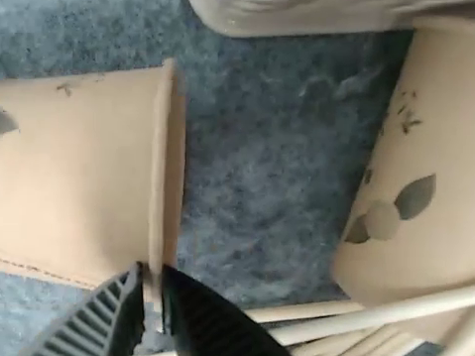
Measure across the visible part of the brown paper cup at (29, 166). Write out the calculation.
Real size ≈ 6.4 cm
Edge pixels: (19, 80), (42, 277)
Apparent size = √((42 - 19)² + (277 - 80)²) = 198 px
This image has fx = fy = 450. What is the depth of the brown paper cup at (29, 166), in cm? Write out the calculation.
Distance from the camera = focal length · real size / apparent size = 450 · 6.4 / 198 = 14.5 cm
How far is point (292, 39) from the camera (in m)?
0.139
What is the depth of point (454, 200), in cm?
11.7
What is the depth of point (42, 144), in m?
0.136
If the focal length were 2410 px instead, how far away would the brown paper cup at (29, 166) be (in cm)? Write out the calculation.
Distance from the camera = focal length · real size / apparent size = 2410 · 6.4 / 198 = 77.9 cm
